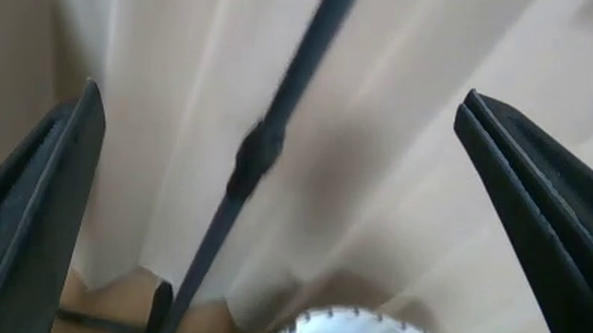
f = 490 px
Which of the spot at (x=533, y=321) and the spot at (x=472, y=191) is at the greater distance from the camera?
=> spot at (x=533, y=321)
Where along the depth axis is the spot at (x=409, y=306), counting from the camera in metres? Leave out the unit.
=> 0.935
Is the spot at (x=463, y=179) set back farther from the camera than the spot at (x=288, y=308)? (Y/N)
=> N
Checking: how far is the spot at (x=77, y=315) from my camera right now in metres? Leave out the unit.
=> 0.970
The spot at (x=174, y=255) — depth in metres? Leave out the unit.
=> 1.009
how far the spot at (x=533, y=321) from the spot at (x=77, y=315)
(Unit: metres) Leave out the unit.
=> 0.853
The spot at (x=174, y=255) is how far from the spot at (x=472, y=191) in metres? Leave out the unit.
=> 0.602
